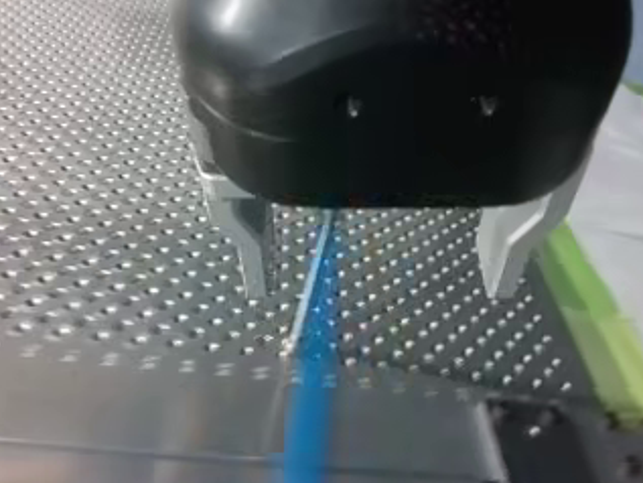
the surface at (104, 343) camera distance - 34 cm.
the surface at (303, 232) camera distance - 45 cm.
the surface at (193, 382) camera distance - 33 cm.
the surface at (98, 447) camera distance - 29 cm.
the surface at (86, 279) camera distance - 37 cm.
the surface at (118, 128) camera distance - 52 cm.
